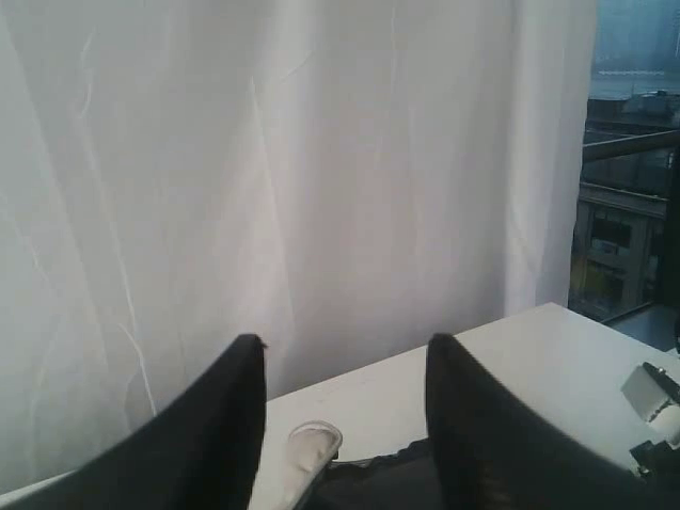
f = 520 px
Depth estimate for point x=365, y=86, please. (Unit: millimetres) 739 millimetres, roughly.
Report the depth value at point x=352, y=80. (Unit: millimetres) 727 millimetres from the camera.
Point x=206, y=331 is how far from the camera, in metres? That's 0.742 metres.
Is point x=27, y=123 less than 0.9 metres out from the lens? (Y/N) Y
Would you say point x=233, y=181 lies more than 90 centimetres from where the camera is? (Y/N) N
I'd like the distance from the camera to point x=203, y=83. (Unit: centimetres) 64.1 centimetres or so.
